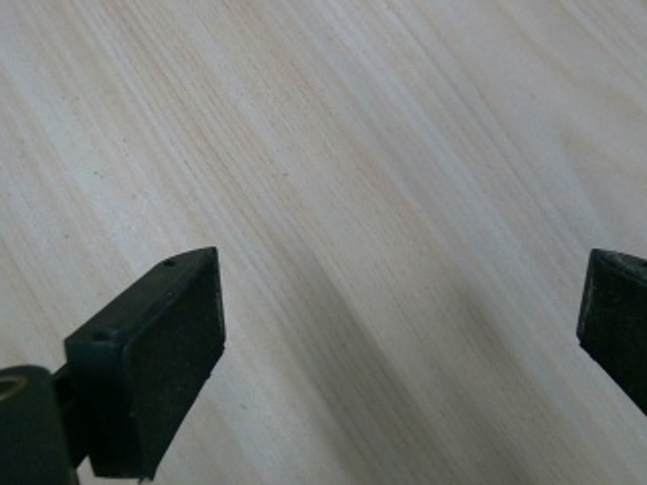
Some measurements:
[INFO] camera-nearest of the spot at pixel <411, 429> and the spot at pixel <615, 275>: the spot at pixel <615, 275>
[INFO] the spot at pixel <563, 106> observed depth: 13 cm
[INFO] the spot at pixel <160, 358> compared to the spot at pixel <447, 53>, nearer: the spot at pixel <160, 358>
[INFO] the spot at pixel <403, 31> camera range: 14 cm
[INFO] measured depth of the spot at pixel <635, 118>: 13 cm
